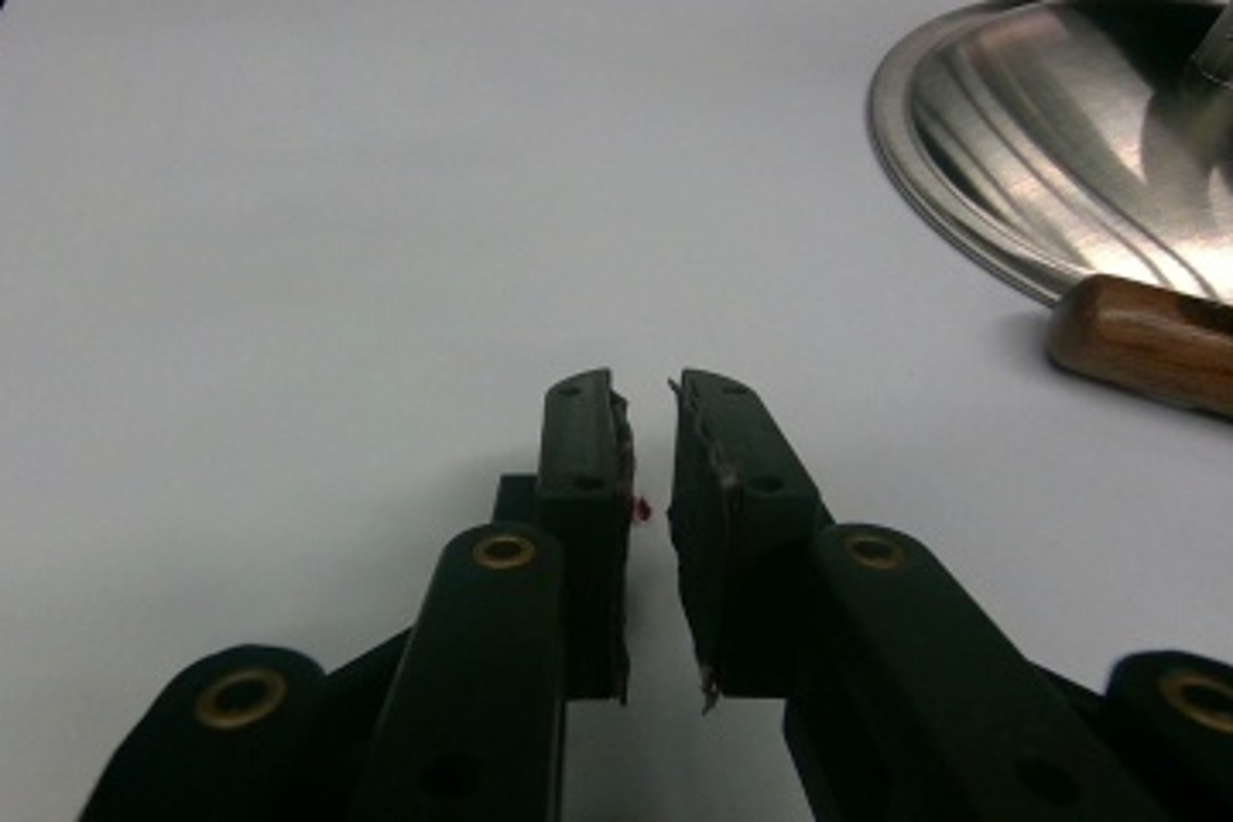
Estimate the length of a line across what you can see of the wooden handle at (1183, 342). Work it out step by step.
True size: about 1.9 cm
Edges: (1168, 406), (1194, 300)
Size in pixels = sqrt((1194 - 1168)^2 + (406 - 300)^2) = 109 px
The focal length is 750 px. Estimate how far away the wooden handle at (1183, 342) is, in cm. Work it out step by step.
Distance from the camera = focal length * true size / size in pixels = 750 * 1.9 / 109 = 13.1 cm
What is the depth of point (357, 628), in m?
0.117
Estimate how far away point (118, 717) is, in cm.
11.0
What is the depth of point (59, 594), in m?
0.122
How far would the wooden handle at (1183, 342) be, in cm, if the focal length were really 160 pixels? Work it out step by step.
Distance from the camera = focal length * true size / size in pixels = 160 * 1.9 / 109 = 2.8 cm
